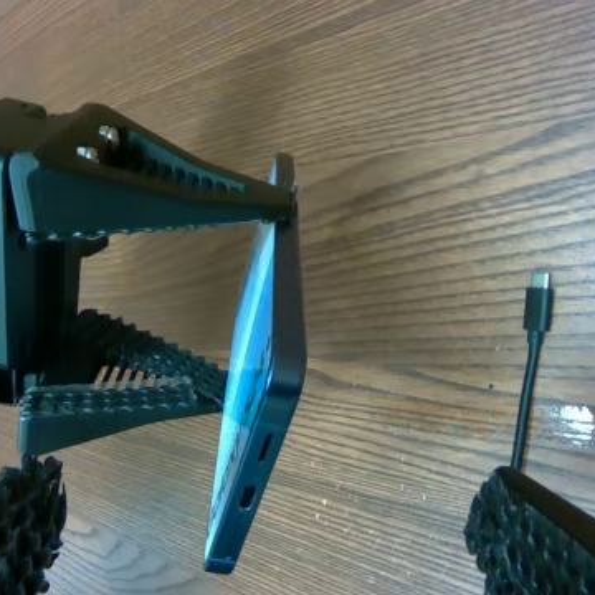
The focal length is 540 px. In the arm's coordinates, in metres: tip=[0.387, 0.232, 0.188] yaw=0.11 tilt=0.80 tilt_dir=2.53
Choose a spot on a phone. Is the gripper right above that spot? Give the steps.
Phone: pixel (268, 356)
Where the gripper would land: (539, 391)
Offset right in the image: about -0.012 m
Offset up in the image: about 0.024 m
Image right, in the arm's axes = (cos(yaw), sin(yaw)) = (cos(0.11), sin(0.11)) = (0.994, 0.110)
Image up, in the arm's axes = (-sin(yaw), cos(yaw)) = (-0.110, 0.994)
Move = offset right * image right + offset up * image up = -0.012 * (0.994, 0.110) + 0.024 * (-0.110, 0.994) = (-0.015, 0.023) m
Target = tip + move = (0.387, 0.232) + (-0.015, 0.023) = (0.372, 0.255) m
Length of the move = sqrt((-0.015)^2 + 0.023^2) = 0.027 m
Lined up (within 0.02 m)? 0.027 >= 0.02, so no
